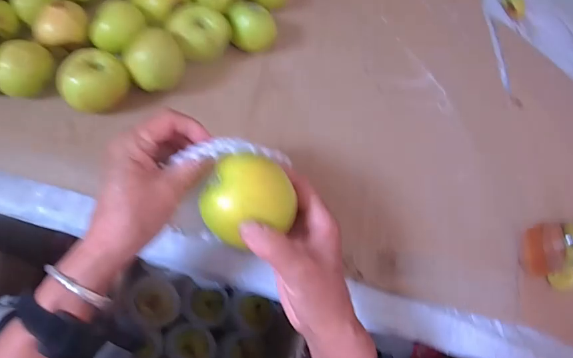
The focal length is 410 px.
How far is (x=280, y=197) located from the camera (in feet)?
0.921

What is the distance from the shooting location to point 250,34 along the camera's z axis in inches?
17.93

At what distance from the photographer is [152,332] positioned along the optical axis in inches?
23.09

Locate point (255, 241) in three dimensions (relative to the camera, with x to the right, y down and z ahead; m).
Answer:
(-0.019, 0.039, 0.256)

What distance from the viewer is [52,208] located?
34.4cm

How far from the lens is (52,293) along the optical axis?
0.231 m

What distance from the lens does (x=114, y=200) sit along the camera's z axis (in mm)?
249

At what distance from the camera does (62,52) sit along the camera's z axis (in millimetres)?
375

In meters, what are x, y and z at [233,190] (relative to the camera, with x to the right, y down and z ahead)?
(-0.035, 0.007, 0.268)

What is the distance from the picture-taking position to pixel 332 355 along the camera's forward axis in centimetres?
28.4

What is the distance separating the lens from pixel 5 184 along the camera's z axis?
33.8 cm
